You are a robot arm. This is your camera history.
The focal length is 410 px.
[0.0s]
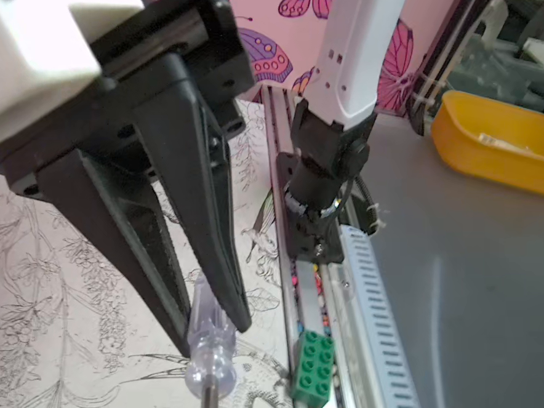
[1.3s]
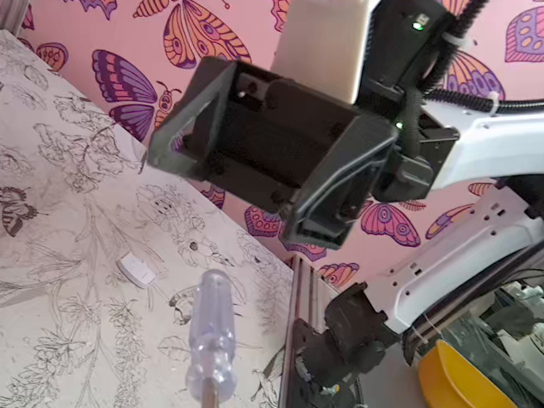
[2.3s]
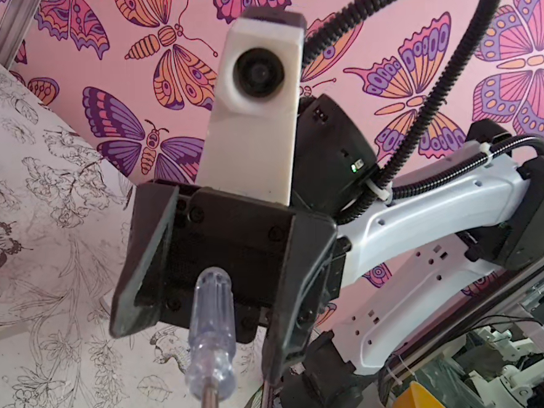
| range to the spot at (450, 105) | 78.2 centimetres. |
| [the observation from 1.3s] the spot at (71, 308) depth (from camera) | 40.8 centimetres. |
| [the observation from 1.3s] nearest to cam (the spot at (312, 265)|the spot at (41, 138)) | The spot at (41, 138). |
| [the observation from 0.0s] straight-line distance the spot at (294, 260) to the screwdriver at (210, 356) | 39.5 centimetres. |
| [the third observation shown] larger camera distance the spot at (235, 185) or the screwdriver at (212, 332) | The spot at (235, 185). |
